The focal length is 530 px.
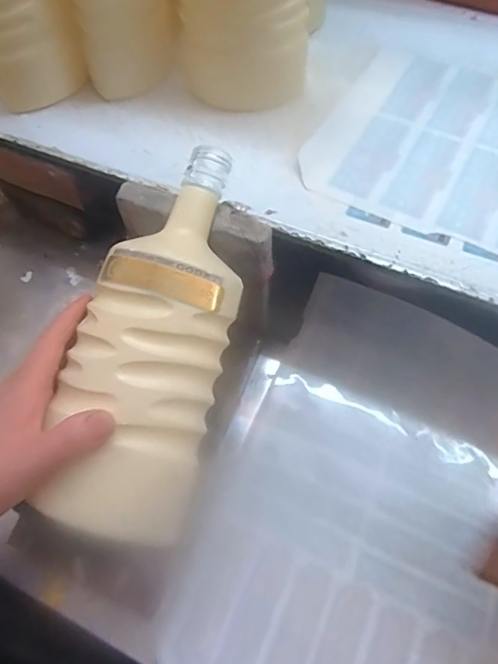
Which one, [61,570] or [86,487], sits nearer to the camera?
[86,487]

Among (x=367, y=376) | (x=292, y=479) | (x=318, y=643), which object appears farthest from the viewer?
(x=367, y=376)

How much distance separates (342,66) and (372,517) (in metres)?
0.393

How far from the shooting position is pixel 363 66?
0.485m

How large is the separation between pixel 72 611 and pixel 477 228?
396 mm

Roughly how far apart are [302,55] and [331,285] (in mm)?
203

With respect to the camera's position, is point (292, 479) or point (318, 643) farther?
point (292, 479)

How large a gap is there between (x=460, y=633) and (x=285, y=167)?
34.9 centimetres

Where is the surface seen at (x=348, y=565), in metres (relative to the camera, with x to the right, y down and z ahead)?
(0.067, 0.158, 0.403)

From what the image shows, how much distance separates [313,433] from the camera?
45.5cm

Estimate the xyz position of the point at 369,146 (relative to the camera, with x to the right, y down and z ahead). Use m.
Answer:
(0.099, -0.157, 0.432)

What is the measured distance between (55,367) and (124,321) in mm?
60

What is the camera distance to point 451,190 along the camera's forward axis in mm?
412

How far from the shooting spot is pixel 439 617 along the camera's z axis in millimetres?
395

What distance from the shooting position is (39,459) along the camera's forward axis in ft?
0.985

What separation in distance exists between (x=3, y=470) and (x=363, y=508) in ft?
0.848

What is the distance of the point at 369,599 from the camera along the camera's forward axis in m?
0.398

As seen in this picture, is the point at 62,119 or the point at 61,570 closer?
the point at 61,570

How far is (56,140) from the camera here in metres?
0.442

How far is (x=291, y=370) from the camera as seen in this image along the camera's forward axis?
48.2 centimetres

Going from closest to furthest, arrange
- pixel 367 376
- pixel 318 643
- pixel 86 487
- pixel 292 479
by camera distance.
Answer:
pixel 86 487 < pixel 318 643 < pixel 292 479 < pixel 367 376

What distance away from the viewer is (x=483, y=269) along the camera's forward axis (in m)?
0.375

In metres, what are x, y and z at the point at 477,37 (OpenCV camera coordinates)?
(0.226, -0.294, 0.504)
